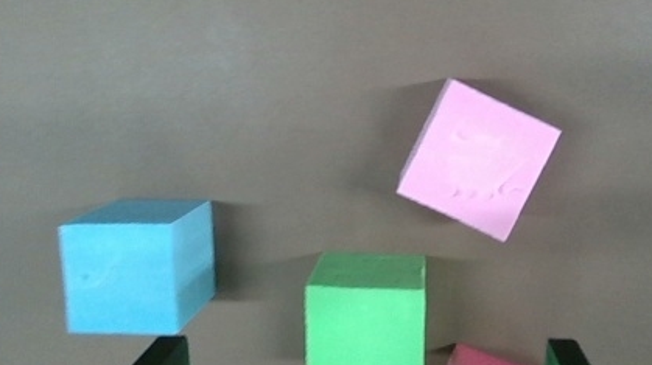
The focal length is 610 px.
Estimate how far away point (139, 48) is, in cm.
35.7
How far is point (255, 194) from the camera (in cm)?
36.7
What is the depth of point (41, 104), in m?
0.363
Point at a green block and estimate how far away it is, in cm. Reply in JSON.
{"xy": [366, 325], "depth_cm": 31.2}
